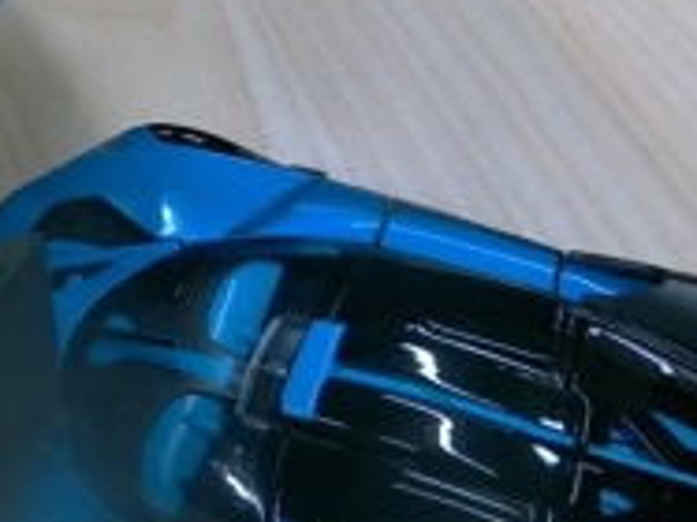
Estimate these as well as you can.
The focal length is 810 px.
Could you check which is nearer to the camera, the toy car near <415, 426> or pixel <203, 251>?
toy car near <415, 426>
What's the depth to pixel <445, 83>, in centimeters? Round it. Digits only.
15
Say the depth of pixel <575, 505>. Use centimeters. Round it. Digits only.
8
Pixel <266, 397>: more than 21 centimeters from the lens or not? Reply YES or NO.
NO
